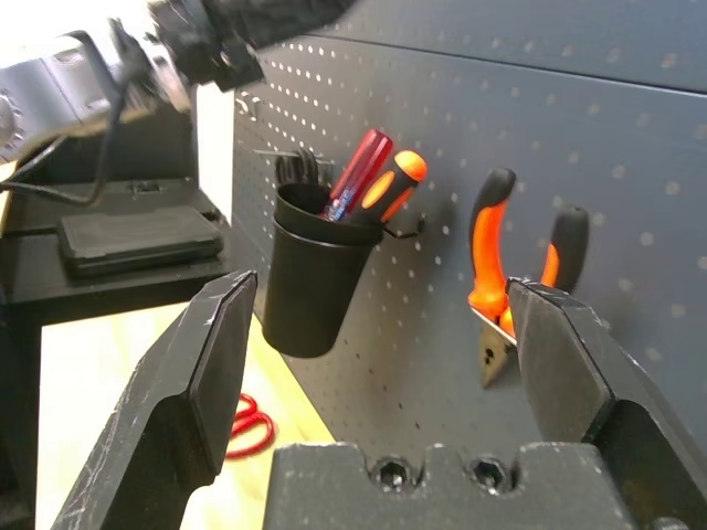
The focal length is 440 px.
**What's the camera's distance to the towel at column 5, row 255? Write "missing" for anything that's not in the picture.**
missing

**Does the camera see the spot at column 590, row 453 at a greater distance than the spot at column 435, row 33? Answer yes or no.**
no

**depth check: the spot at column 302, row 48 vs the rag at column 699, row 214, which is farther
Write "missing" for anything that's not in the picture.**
missing

